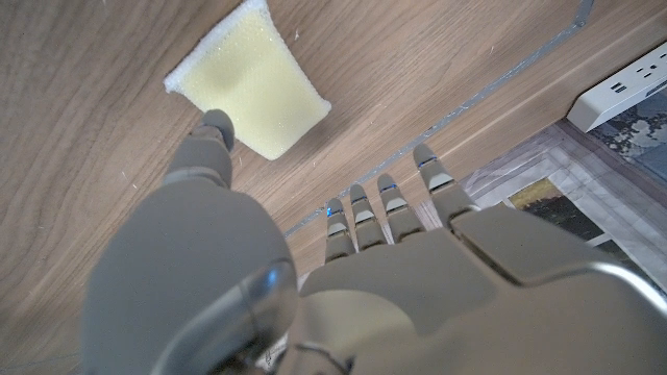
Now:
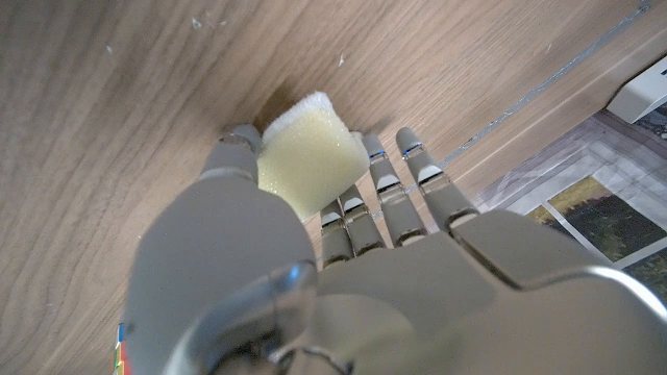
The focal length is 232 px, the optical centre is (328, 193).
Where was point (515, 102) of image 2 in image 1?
[469, 97]
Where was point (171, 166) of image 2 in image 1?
[152, 108]
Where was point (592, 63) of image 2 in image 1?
[540, 69]
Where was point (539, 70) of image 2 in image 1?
[487, 69]
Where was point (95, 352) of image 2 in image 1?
[78, 289]
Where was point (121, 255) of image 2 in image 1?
[106, 189]
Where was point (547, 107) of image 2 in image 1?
[504, 107]
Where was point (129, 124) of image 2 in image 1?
[117, 65]
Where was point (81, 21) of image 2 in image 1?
out of view
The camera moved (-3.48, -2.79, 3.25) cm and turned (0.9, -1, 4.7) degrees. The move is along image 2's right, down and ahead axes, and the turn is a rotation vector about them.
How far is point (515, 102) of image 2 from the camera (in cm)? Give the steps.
Match in image 1: (469, 97)
Lens distortion: small, but non-square pixels can throw off triangulation
Depth by eye ≈ 26.2 cm
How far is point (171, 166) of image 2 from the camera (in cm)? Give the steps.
Match in image 1: (152, 108)
Lens distortion: small, but non-square pixels can throw off triangulation
Depth by eye ≈ 13.8 cm
